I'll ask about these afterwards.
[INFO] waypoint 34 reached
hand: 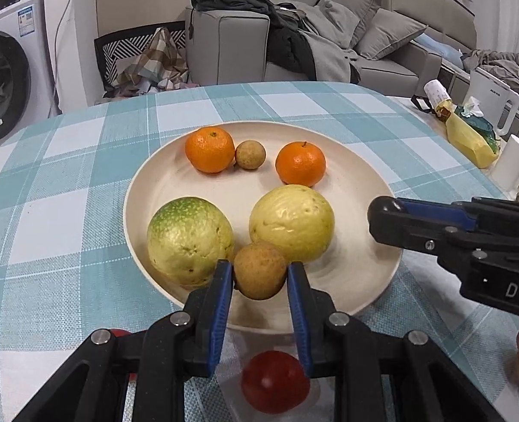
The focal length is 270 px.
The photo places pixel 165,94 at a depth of 34.5 cm.
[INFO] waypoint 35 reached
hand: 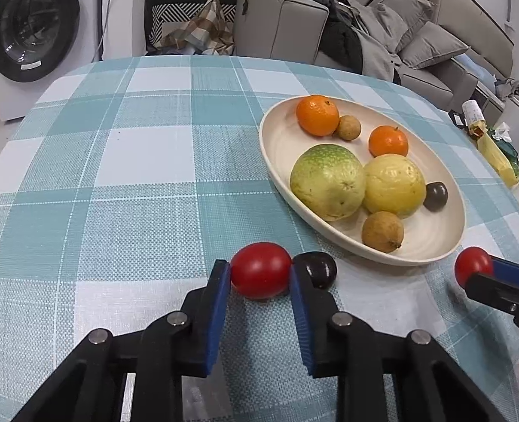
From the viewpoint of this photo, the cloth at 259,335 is 12.5 cm away.
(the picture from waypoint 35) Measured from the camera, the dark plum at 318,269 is 13.0 cm away.
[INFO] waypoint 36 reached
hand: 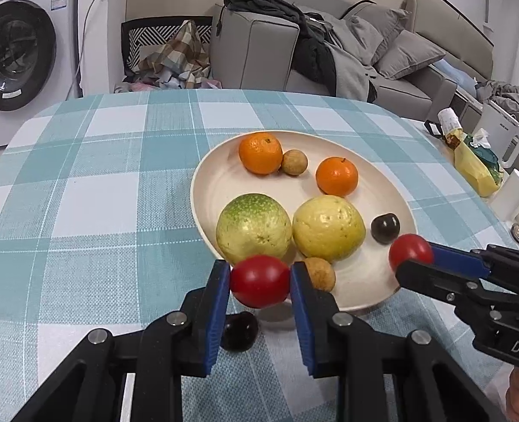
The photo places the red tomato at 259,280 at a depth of 11.8 cm.
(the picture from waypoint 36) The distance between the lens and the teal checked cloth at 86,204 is 19.1 cm.
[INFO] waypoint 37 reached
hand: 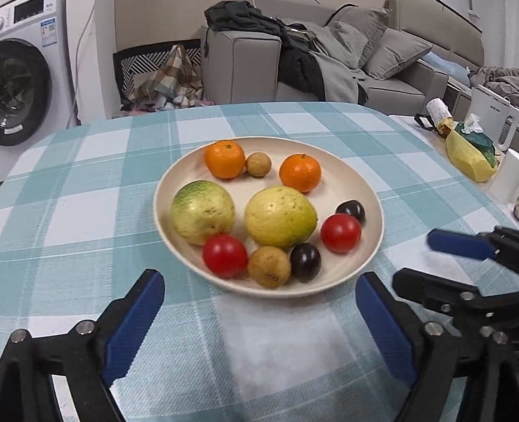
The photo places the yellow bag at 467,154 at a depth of 48.5 cm.
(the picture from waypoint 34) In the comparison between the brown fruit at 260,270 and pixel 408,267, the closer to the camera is the brown fruit at 260,270.
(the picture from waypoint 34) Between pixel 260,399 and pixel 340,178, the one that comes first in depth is pixel 260,399.
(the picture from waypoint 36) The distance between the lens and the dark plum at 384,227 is 20.5 cm.
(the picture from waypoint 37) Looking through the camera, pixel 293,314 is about 16.9 cm away.
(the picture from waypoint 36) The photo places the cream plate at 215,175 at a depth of 22.8 cm.
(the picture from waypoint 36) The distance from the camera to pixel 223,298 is 9.9 cm.
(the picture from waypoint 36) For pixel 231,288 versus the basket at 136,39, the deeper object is the basket at 136,39.
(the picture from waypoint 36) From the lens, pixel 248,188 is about 23.4 cm away.
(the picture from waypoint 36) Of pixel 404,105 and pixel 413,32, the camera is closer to pixel 404,105.
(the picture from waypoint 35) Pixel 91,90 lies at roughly 24.2 cm from the camera.
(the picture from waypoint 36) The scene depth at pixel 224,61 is 100.5 cm.
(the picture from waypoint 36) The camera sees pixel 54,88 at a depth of 73.5 cm.
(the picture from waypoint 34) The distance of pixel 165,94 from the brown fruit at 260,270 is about 33.4 cm.
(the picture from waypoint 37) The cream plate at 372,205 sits 22.5 cm from the camera.
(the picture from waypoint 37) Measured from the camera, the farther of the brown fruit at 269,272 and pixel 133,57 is pixel 133,57.
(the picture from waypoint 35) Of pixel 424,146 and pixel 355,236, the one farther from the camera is pixel 424,146.
